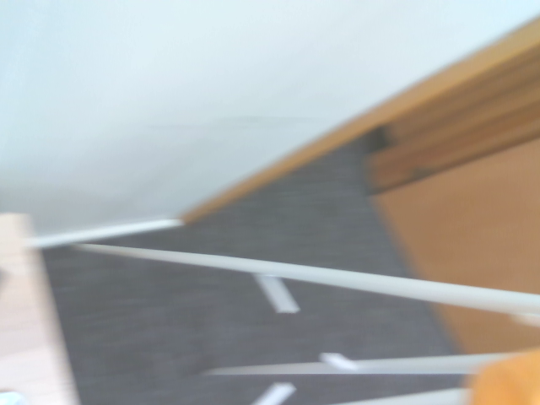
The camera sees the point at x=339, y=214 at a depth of 2056 mm.
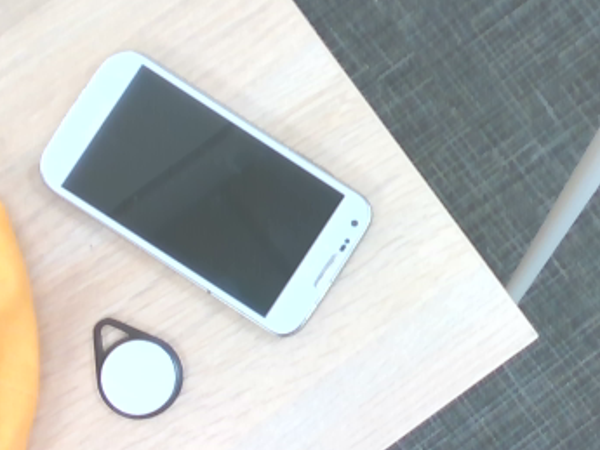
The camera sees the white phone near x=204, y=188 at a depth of 475 mm.
